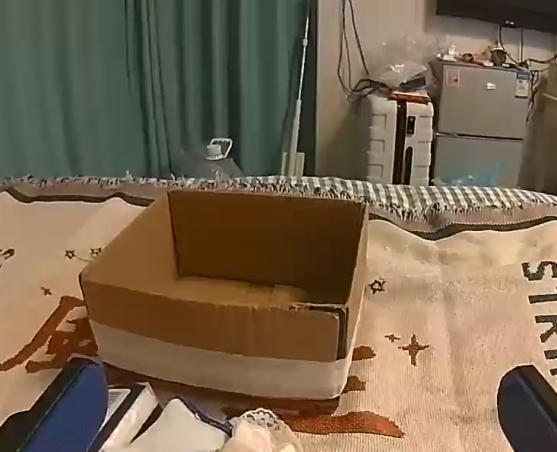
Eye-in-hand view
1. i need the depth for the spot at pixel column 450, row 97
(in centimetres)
175.2 centimetres or so.
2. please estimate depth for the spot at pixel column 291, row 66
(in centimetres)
223.2 centimetres.
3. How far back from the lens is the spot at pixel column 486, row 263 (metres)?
About 0.517 metres from the camera.
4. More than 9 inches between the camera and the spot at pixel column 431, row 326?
yes
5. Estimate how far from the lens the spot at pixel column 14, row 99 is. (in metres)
1.345 metres.
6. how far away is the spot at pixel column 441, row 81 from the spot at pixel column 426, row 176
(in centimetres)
Roughly 40.1 centimetres.
